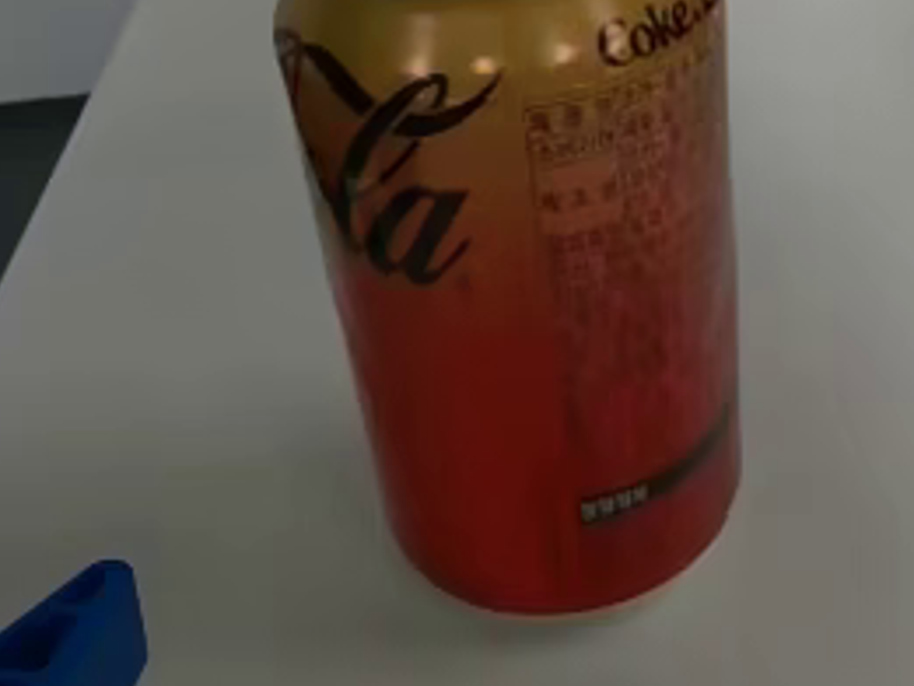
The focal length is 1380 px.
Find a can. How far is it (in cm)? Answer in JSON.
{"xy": [509, 113], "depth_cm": 17.8}
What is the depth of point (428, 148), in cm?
18.0
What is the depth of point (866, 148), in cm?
36.1
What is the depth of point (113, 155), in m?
0.382
